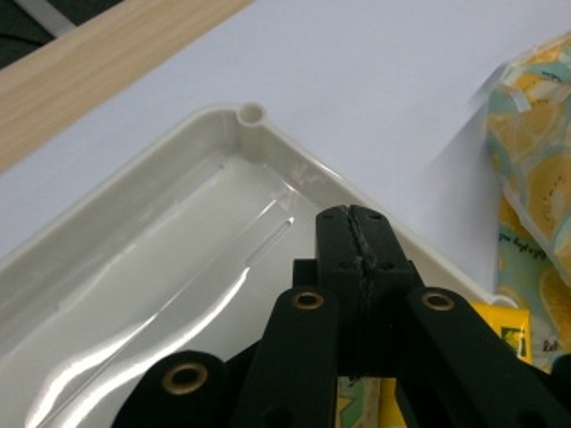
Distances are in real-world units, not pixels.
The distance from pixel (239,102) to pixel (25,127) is sixteen centimetres.
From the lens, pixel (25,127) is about twenty-nine centimetres away.
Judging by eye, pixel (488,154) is twenty-five centimetres from the camera.
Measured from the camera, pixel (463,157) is twenty-five centimetres away.
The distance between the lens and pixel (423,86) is twenty-eight centimetres.
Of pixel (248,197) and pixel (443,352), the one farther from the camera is pixel (248,197).
